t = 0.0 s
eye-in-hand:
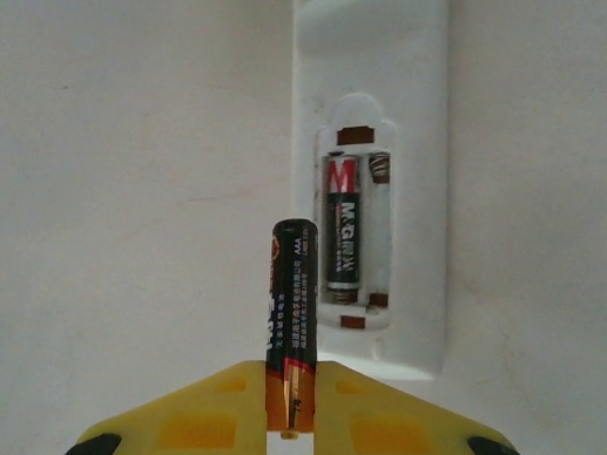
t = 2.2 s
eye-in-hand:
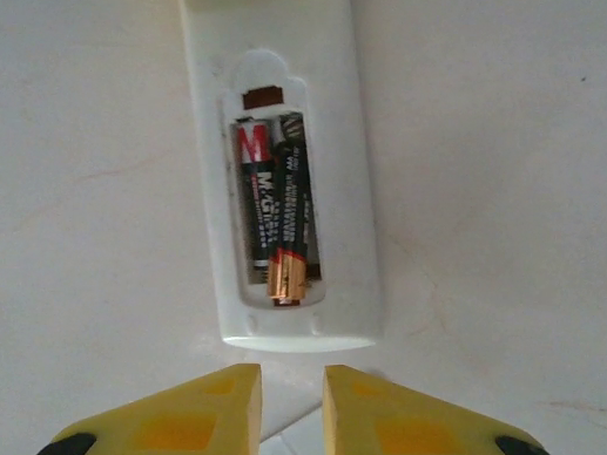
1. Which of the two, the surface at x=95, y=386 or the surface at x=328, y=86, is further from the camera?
Farther: the surface at x=95, y=386
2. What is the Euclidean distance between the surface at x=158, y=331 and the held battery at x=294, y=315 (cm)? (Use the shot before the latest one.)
The distance is about 12.6 centimeters.
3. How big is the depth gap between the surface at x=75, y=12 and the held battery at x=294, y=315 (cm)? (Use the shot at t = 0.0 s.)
My estimate is 12.8 centimeters.
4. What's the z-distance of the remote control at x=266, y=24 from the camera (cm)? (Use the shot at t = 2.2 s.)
12.3 centimeters from the camera.
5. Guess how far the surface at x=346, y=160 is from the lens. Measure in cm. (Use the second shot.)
Looks like 12.6 centimeters.
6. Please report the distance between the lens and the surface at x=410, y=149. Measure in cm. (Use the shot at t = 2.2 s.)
It's about 13.4 centimeters away.
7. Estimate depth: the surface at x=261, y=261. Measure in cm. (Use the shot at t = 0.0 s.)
The depth is 17.4 centimeters.
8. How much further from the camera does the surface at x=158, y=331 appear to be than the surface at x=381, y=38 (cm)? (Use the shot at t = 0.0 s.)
I'd say 6.2 centimeters.
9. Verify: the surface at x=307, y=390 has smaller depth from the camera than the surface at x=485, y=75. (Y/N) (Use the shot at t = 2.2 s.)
N
